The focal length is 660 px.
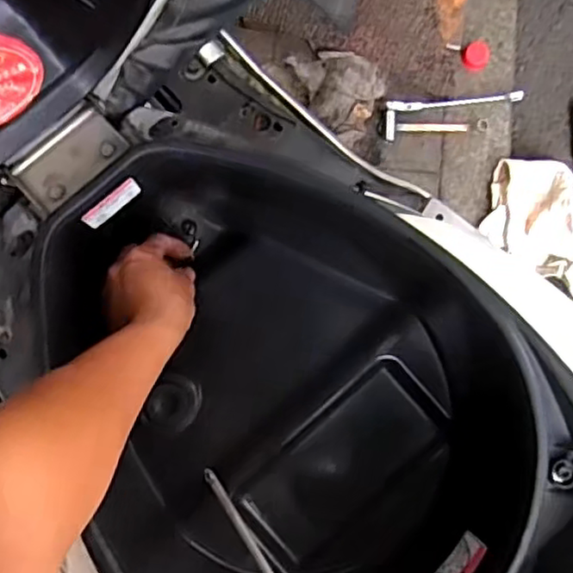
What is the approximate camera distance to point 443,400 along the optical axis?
0.572 metres

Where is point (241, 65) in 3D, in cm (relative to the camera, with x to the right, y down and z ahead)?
(-5.5, -26.9, 80.1)

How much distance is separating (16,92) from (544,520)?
1.448 ft

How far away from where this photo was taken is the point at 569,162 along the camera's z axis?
1145mm

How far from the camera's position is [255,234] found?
652 mm

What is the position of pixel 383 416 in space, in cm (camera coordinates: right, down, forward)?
(8.4, 11.4, 57.7)

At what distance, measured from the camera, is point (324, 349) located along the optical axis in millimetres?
591

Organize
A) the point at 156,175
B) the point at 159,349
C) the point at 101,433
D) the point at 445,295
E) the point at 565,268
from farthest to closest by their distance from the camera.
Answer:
the point at 565,268 > the point at 156,175 > the point at 445,295 > the point at 159,349 > the point at 101,433

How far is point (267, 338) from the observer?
610 mm

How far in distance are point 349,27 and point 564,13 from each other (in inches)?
16.32

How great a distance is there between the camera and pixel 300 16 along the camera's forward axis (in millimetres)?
1051

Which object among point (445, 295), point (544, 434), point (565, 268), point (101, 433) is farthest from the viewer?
point (565, 268)

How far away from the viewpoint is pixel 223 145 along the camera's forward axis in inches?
19.79

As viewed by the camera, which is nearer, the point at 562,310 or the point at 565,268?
the point at 562,310

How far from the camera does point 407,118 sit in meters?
1.081

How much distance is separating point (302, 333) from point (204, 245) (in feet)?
0.454

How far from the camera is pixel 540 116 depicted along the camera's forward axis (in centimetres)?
114.9

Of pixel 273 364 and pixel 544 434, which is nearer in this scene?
pixel 544 434

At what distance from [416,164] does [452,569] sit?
0.758m

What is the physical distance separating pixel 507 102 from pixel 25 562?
104.2cm

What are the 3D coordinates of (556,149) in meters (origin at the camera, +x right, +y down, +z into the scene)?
(0.474, -0.241, 1.146)

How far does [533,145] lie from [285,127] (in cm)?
57.9

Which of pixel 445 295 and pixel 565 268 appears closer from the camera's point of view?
pixel 445 295
